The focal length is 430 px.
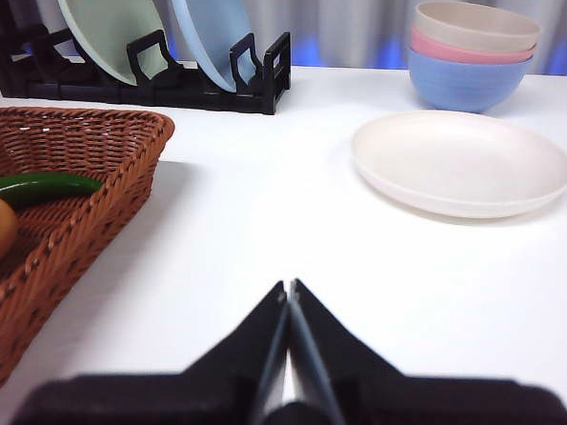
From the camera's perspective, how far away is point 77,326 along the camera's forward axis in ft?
0.916

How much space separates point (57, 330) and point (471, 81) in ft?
1.653

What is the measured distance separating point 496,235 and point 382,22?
52.5 cm

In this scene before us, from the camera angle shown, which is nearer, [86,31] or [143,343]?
[143,343]

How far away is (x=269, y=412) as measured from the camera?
0.302ft

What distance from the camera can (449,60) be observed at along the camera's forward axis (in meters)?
0.519

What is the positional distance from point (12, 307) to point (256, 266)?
0.531 feet

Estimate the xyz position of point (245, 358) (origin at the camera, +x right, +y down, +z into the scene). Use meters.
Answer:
(-0.007, 0.029, 0.084)

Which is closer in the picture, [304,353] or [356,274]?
[304,353]

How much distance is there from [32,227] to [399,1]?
0.659 m

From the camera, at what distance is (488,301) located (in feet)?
0.958

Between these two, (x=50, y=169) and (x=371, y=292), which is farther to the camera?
(x=50, y=169)

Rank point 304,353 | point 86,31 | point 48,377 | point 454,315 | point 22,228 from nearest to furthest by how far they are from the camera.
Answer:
1. point 304,353
2. point 48,377
3. point 454,315
4. point 22,228
5. point 86,31

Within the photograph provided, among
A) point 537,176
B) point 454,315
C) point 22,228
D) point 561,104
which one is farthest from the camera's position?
point 561,104

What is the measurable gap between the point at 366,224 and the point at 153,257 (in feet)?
0.583

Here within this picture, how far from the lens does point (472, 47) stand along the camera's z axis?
50.1cm

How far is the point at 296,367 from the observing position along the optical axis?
0.374 feet

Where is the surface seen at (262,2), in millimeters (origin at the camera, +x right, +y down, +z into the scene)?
(-37, -369, 754)

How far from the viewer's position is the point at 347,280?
0.311 m

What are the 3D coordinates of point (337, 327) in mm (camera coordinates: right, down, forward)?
(12, 26, 99)

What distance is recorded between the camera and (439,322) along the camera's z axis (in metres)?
0.277

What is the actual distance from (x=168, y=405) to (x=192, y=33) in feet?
1.752

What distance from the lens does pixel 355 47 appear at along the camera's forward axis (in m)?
0.771
